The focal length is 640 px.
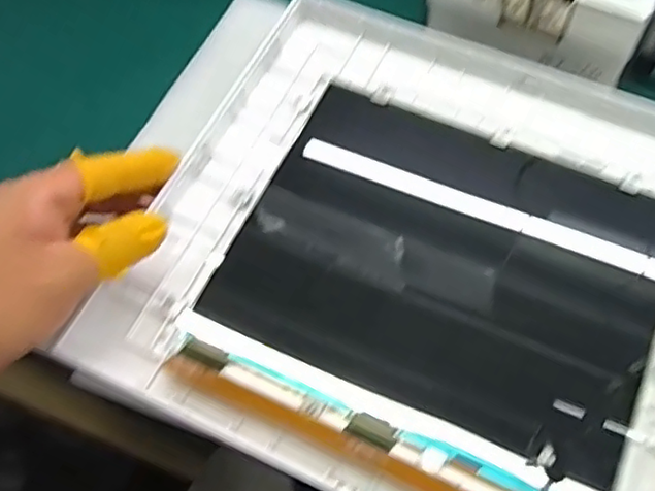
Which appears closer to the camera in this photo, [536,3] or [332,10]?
[536,3]

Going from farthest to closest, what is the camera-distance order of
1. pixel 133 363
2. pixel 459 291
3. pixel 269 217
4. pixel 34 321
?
1. pixel 269 217
2. pixel 459 291
3. pixel 133 363
4. pixel 34 321

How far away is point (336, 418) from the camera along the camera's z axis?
0.974 ft

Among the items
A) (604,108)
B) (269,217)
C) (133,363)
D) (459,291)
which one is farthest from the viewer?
(269,217)

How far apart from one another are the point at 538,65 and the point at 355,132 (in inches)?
25.07

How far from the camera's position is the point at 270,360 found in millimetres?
568

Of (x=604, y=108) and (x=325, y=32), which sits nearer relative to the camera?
(x=604, y=108)

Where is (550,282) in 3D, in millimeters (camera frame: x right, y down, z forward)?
(368, 59, 1011)

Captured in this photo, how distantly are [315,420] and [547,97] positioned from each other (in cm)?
22.5

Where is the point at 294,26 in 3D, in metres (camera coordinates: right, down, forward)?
(-0.019, -0.137, 0.399)

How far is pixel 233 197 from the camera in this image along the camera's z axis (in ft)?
1.165

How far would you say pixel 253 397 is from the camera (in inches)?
12.04

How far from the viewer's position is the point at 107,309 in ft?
1.084

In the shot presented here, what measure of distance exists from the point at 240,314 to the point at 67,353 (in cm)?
95.5

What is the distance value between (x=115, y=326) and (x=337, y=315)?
950 mm

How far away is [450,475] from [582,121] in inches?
8.32

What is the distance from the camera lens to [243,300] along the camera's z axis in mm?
1263

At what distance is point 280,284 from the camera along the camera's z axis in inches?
49.66

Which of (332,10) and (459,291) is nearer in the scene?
(332,10)

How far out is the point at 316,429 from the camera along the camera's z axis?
0.972 ft

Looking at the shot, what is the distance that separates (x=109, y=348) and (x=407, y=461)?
154 millimetres

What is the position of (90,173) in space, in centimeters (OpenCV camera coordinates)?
(-10.9, -3.4, 30.8)

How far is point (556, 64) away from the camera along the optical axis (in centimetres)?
36.7
